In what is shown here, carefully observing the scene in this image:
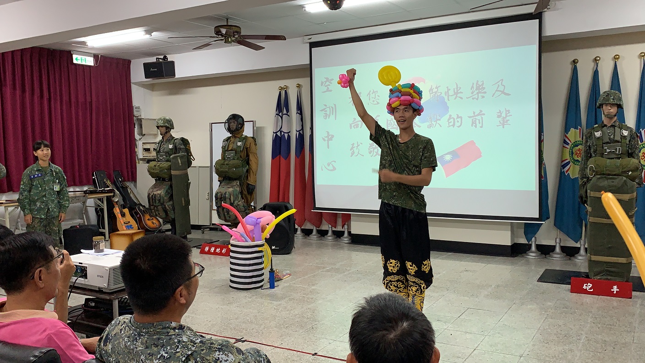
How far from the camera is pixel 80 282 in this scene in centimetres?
326

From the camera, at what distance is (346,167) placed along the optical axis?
6758mm

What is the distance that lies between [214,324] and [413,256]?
5.44ft

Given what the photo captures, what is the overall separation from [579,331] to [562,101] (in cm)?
319

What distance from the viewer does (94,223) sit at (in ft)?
26.9

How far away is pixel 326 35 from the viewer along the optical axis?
6.75 meters

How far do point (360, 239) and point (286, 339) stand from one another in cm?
361

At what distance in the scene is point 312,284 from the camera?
4.89 metres

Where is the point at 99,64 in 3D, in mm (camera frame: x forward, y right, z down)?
(8141, -3574, -1866)

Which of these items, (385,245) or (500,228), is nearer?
(385,245)

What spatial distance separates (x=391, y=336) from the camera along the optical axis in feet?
3.34

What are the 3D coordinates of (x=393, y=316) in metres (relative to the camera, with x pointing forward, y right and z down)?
(1.05, 0.15, 0.28)

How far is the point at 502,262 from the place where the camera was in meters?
5.67

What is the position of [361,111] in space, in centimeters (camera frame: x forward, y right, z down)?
(311, 24, -43)

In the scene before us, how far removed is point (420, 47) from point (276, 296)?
3.48 metres

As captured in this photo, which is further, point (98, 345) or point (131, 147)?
point (131, 147)

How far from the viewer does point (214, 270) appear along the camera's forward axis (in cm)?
559

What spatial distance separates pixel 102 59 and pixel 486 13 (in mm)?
5922

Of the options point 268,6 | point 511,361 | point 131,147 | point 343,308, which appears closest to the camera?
point 511,361

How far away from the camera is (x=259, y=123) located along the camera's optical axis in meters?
7.95

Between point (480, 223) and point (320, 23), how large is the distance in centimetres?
312

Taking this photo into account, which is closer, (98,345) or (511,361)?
(98,345)

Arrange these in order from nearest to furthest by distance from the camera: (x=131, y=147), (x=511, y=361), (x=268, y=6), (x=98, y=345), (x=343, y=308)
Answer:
(x=98, y=345) < (x=511, y=361) < (x=343, y=308) < (x=268, y=6) < (x=131, y=147)
